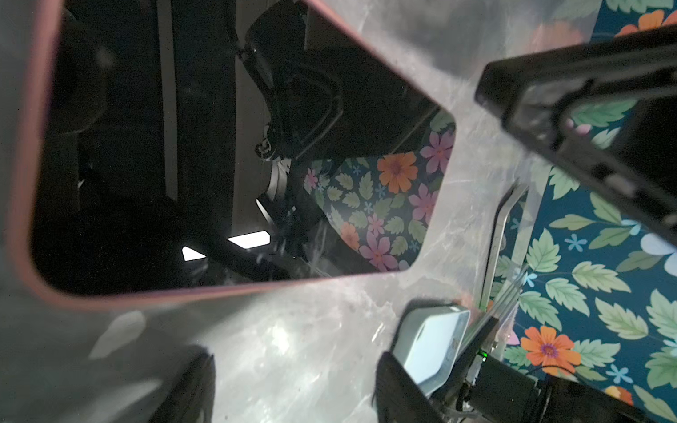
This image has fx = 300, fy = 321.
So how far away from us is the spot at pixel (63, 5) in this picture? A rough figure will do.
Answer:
5 centimetres
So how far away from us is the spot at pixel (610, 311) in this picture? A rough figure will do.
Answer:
59 centimetres
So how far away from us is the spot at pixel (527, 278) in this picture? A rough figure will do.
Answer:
65 centimetres
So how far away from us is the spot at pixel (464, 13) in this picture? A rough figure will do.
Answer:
16 centimetres
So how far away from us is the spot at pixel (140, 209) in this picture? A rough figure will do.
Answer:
7 centimetres
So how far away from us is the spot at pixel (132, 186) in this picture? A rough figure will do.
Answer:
6 centimetres
